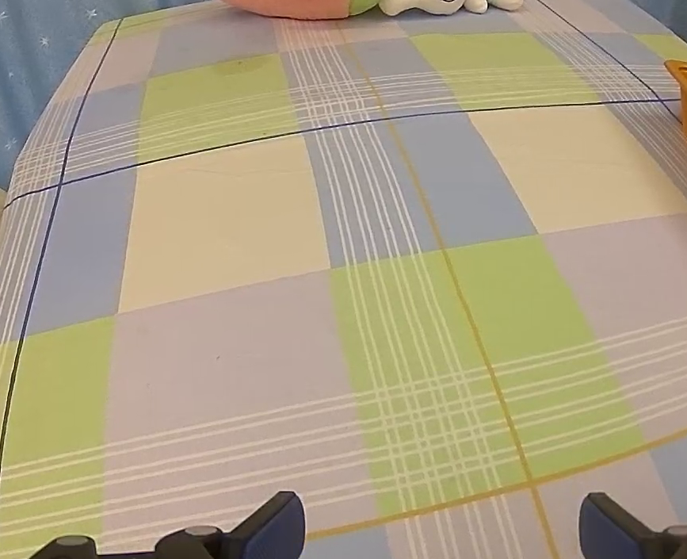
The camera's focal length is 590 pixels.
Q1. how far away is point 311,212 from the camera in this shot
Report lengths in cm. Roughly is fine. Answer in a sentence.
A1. The range from the camera to point 311,212 is 44 cm.

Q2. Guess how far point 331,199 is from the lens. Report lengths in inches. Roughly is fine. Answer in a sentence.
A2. The distance between the lens and point 331,199 is 17 in.

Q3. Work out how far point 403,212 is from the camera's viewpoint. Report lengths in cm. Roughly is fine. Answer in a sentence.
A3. In camera coordinates, point 403,212 has a depth of 43 cm.

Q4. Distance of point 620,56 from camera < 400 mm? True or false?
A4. false

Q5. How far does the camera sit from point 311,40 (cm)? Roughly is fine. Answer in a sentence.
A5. From the viewpoint of this photo, point 311,40 is 65 cm away.

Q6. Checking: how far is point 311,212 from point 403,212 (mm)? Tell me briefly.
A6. Straight-line distance, point 311,212 to point 403,212: 67 mm.

